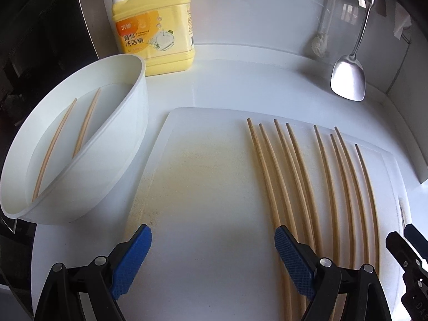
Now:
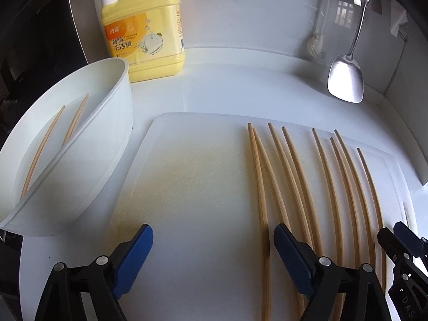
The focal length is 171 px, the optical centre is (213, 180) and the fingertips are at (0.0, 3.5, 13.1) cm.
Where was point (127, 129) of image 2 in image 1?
[144, 122]
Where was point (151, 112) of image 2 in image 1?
[163, 106]
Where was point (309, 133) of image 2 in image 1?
[310, 129]
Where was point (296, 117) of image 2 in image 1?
[299, 114]
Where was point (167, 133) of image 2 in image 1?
[181, 127]
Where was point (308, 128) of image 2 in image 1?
[309, 124]
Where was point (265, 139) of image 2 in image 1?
[271, 135]
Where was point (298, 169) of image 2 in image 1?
[301, 164]
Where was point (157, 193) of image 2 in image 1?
[175, 181]
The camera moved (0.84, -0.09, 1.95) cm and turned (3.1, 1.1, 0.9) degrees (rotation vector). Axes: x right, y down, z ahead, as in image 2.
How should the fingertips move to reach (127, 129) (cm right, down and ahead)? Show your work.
Match in image 1: (144, 122)
Lens distortion: too large to triangulate
Depth ≈ 16.3 cm
Right of the camera ≈ -9.4 cm
Down from the camera ≈ -5.6 cm
From the fingertips = (right, down, depth) - fingertips = (-9.4, -5.6, 16.3) - (0.0, 3.5, 13.1) = (-9.4, -9.1, 3.2) cm
Would the fingertips close on that exact spot? no
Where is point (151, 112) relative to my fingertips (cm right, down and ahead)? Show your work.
Match in image 1: (163, 106)
Lens distortion: too large to triangulate
Depth ≈ 21.0 cm
Right of the camera ≈ -8.6 cm
Down from the camera ≈ -9.3 cm
From the fingertips = (right, down, depth) - fingertips = (-8.6, -9.3, 21.0) - (0.0, 3.5, 13.1) = (-8.6, -12.8, 7.9) cm
Would the fingertips close on that exact spot? no
